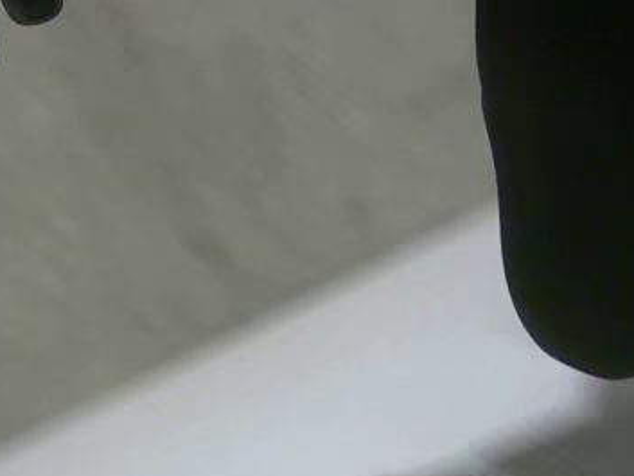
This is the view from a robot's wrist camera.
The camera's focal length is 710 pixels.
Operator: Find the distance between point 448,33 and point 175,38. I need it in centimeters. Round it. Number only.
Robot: 34
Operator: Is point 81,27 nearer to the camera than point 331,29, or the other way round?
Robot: point 81,27
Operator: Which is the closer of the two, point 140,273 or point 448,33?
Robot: point 140,273
